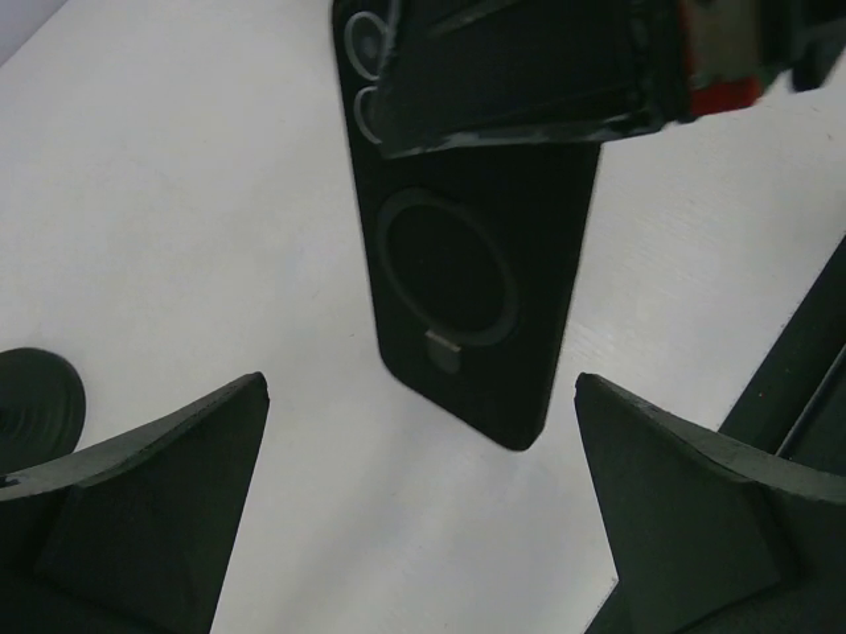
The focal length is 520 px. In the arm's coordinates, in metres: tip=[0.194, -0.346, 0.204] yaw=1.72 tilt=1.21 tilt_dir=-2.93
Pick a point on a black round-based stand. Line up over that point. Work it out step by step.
Black round-based stand: at (42, 395)
Spot straight below the gripper: (476, 444)
Offset right in the picture ≈ -0.315 m
Offset up in the picture ≈ 0.037 m
Picture right, in the arm's axes = (cos(yaw), sin(yaw)) = (cos(1.72), sin(1.72)) = (-0.149, 0.989)
Picture up, in the arm's axes = (-sin(yaw), cos(yaw)) = (-0.989, -0.149)
Move = offset right · picture right + offset up · picture up = -0.315 · (-0.149, 0.989) + 0.037 · (-0.989, -0.149) = (0.010, -0.317) m
Target = tip + move = (0.194, -0.346) + (0.010, -0.317) = (0.204, -0.663) m
Distance to move = √(0.010² + (-0.317)²) = 0.317 m
Already lined up (within 0.02 m)? 0.317 ≥ 0.02, so no
